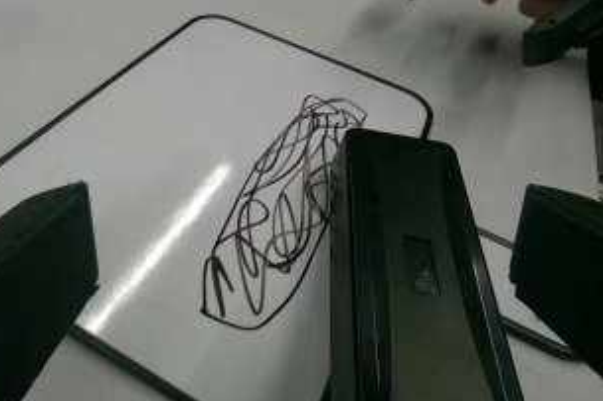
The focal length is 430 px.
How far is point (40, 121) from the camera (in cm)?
20.5
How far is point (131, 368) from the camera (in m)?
0.136
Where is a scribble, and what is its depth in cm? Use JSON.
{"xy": [265, 243], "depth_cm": 17.2}
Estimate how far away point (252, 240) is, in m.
0.173
